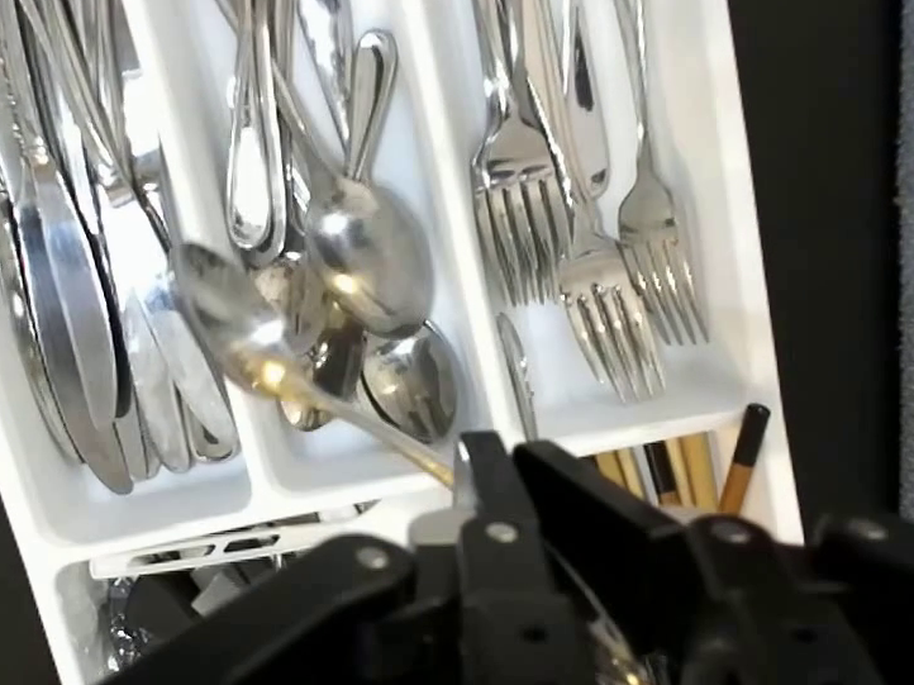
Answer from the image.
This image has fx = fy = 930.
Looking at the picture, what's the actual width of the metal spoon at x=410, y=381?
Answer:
It measures about 3.4 cm.
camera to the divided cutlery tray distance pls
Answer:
The divided cutlery tray sits about 35.8 cm away.
